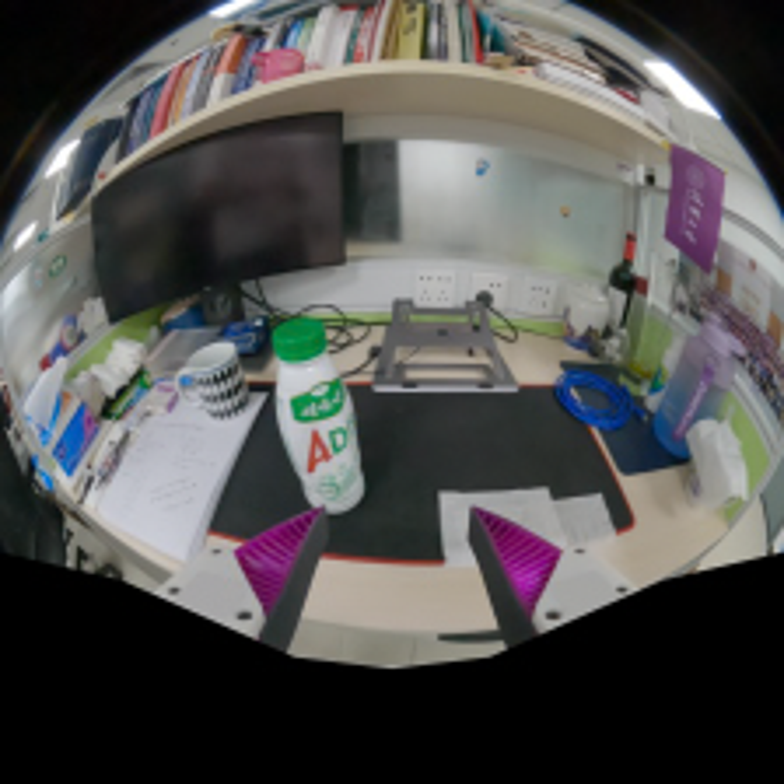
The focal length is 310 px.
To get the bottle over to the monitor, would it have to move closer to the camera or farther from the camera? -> Farther
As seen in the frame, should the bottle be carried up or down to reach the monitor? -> Up
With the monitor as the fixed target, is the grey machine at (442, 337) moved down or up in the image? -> Up
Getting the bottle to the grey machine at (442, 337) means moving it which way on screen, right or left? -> Right
